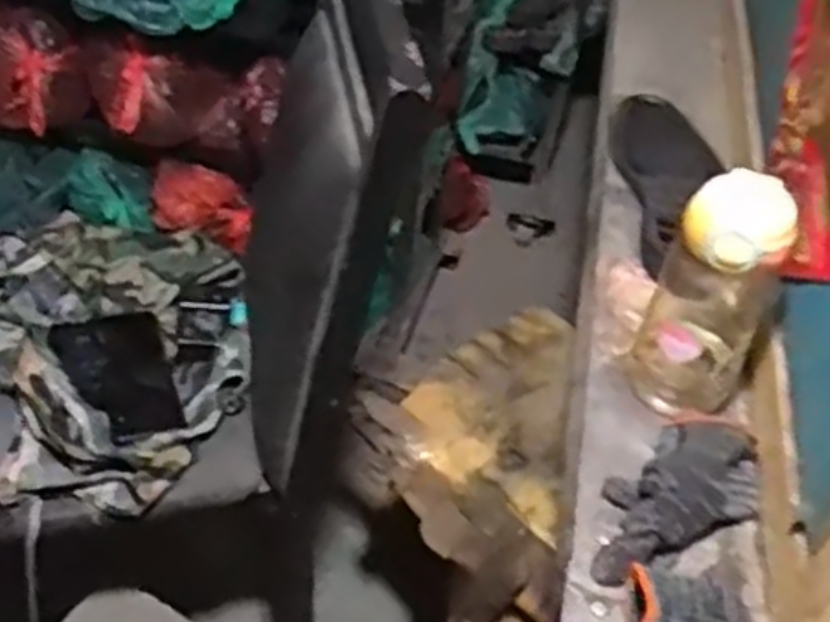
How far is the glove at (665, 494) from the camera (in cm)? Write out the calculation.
Edges: (591, 563), (758, 481)
Real size ≈ 12.5 cm
Size in pixels = √((758 - 591)² + (563 - 481)²) = 186 px
Focal length ≈ 1010 px
Depth = focal length × real size / size in pixels = 1010 × 12.5 / 186 = 67.9 cm
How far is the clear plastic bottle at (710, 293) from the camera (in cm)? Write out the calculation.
Edges: (761, 172), (664, 415)
Real size ≈ 18.9 cm
Size in pixels = √((761 - 664)² + (415 - 172)²) = 262 px
Depth = focal length × real size / size in pixels = 1010 × 18.9 / 262 = 72.9 cm
